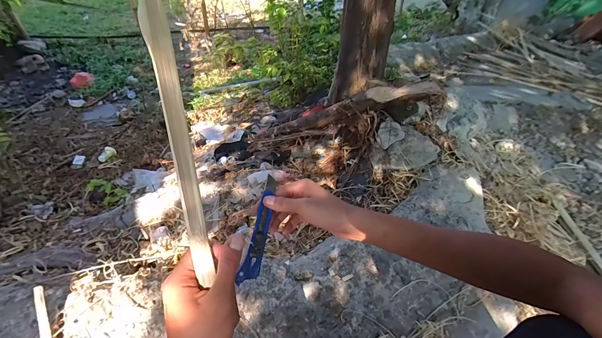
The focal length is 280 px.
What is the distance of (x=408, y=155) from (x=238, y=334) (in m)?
0.885

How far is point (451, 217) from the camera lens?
910 mm

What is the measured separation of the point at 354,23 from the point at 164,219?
46.02 inches

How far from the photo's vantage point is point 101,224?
1184 mm

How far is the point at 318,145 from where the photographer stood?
57.15 inches

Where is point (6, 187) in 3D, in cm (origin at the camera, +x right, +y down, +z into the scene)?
(-155.9, 9.9, 149.3)

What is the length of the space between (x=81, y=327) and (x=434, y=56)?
9.439ft

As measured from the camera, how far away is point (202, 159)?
1.693m

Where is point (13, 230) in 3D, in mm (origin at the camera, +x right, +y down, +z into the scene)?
(-1211, 260, 1188)

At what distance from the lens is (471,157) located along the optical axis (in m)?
1.137

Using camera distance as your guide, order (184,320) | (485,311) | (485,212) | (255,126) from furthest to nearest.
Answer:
(255,126) > (485,212) > (485,311) > (184,320)

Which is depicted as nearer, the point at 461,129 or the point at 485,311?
the point at 485,311

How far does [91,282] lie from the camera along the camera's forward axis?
779 millimetres

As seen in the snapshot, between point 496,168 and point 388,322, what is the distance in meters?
0.814

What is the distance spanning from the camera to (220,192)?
4.101ft

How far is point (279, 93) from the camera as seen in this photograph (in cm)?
237.1

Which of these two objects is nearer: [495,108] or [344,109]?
[344,109]

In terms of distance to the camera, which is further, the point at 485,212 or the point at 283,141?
the point at 283,141

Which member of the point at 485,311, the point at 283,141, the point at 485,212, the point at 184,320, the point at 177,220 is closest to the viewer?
the point at 184,320

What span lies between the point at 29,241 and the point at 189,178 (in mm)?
1315

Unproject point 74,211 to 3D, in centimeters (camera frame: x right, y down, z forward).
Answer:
(-106.1, 19.8, 132.1)

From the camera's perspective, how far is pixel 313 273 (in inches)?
31.83

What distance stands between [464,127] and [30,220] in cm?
197.0
